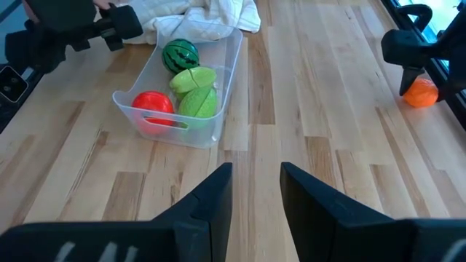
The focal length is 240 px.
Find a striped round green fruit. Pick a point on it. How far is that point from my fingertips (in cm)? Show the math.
Where the fingertips would meet: at (259, 173), depth ≈ 10.9 cm
Striped round green fruit: at (180, 54), depth ≈ 37.9 cm
Ahead = object depth - fingertip depth = 37.9 - 10.9 = 27.0 cm
Right of the fingertips ≈ -10.2 cm
Down from the fingertips ≈ -14.5 cm
Straight-line distance = √(ahead² + right² + down²) = √(27.0² + (-10.2)² + (-14.5)²) = 32.3 cm
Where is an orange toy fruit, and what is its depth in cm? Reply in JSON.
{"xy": [421, 94], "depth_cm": 39.1}
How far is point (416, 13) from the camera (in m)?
0.556
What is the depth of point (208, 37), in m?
0.461
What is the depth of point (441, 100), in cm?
39.0
